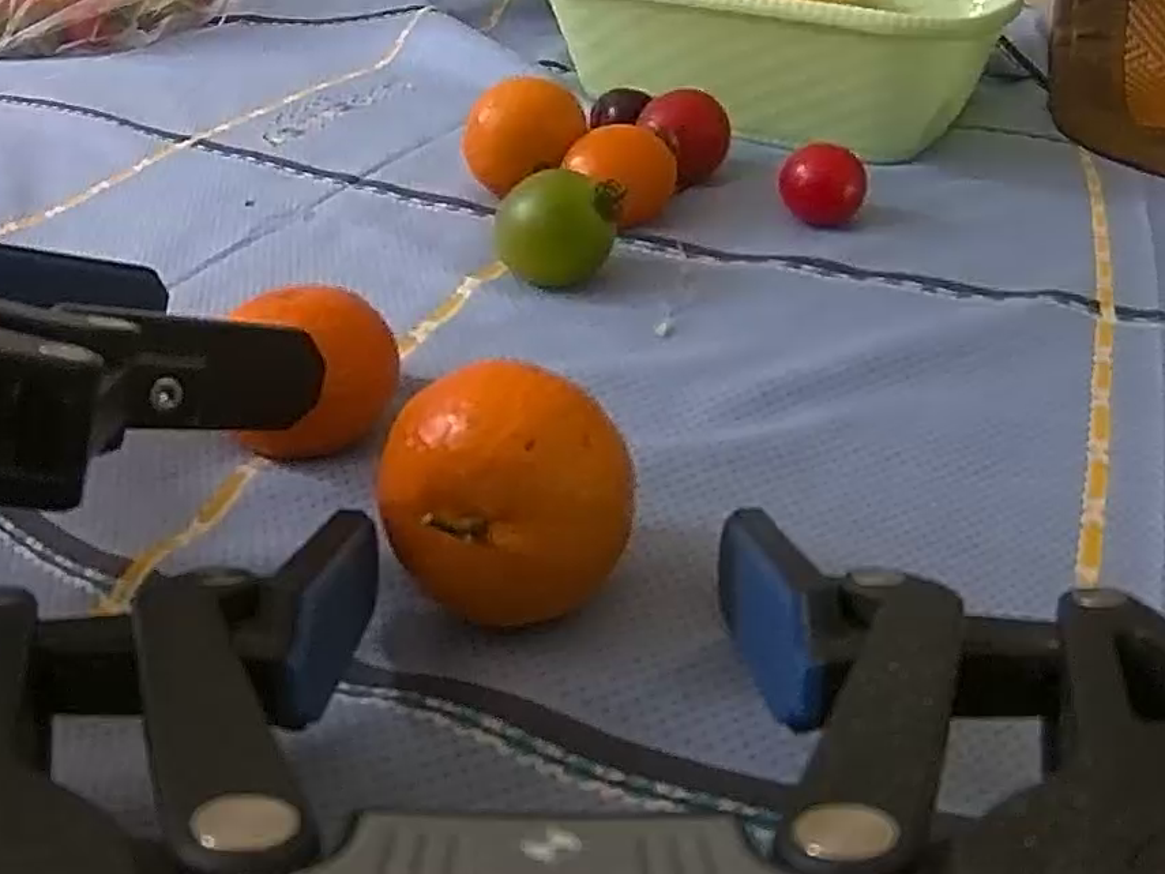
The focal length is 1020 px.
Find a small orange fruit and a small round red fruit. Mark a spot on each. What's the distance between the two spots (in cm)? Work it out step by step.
Small orange fruit: pixel (526, 120), depth ~ 29.4 cm
Small round red fruit: pixel (822, 182), depth ~ 28.4 cm
Offset across the image ~ 8.7 cm
Depth offset = 29.4 - 28.4 = 1.0 cm
Total distance = sqrt(offset across the image**2 + depth offset**2) = sqrt(8.7**2 + 1.0**2) = 8.8 cm
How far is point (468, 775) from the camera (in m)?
0.136
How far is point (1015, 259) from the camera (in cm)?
27.0
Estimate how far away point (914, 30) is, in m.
0.300
